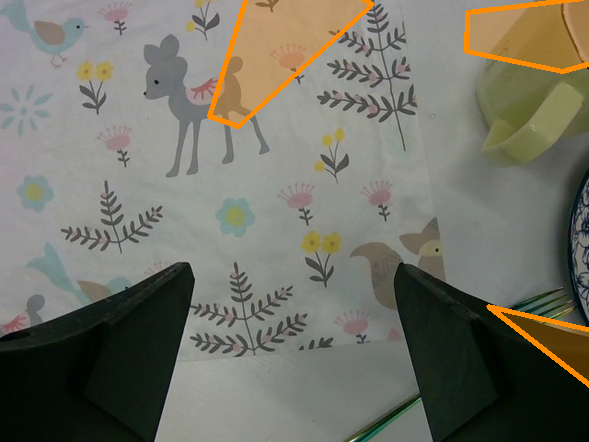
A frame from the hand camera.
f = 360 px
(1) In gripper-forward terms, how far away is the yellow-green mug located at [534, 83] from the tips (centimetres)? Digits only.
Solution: 8.8
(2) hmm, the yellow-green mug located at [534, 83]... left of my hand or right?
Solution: right
